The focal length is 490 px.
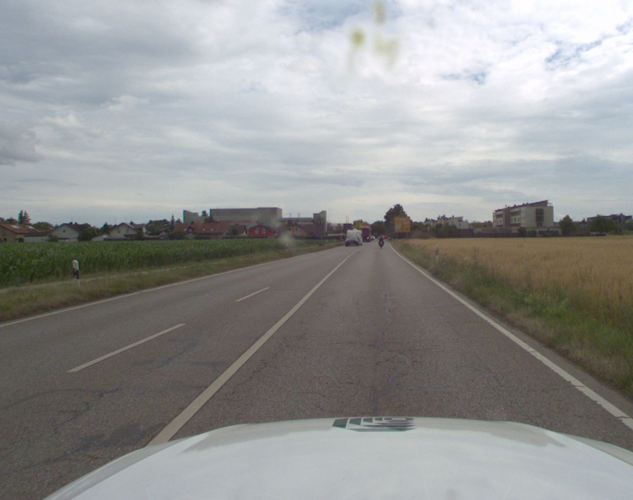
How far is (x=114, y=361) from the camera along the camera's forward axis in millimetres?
6511

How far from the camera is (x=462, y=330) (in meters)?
7.81

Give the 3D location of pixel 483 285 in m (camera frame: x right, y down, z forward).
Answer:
(4.39, 0.93, 12.58)

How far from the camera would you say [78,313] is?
11.4 meters

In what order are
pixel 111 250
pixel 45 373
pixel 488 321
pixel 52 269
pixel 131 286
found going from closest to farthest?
pixel 45 373
pixel 488 321
pixel 131 286
pixel 52 269
pixel 111 250

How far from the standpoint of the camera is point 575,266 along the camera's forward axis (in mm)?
11641

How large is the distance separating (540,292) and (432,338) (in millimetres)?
4641

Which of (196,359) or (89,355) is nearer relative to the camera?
(196,359)

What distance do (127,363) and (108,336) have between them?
236 centimetres

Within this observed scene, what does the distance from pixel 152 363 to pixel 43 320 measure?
218 inches

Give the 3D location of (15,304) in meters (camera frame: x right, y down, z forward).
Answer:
(-6.52, 1.15, 11.66)

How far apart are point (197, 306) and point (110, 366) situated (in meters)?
5.30

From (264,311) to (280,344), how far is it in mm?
3238

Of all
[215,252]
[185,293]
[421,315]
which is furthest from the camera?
[215,252]

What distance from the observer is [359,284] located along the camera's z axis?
1537cm

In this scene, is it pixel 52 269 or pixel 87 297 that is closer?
pixel 87 297

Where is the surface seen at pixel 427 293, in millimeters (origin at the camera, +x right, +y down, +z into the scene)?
(3002, 1136, 12929)

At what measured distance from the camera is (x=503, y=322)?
8.51 meters

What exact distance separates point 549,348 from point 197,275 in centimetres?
1607

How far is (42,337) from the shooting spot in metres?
8.67

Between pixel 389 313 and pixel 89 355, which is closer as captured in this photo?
pixel 89 355

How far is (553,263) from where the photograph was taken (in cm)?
1256

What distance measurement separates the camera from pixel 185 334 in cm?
811
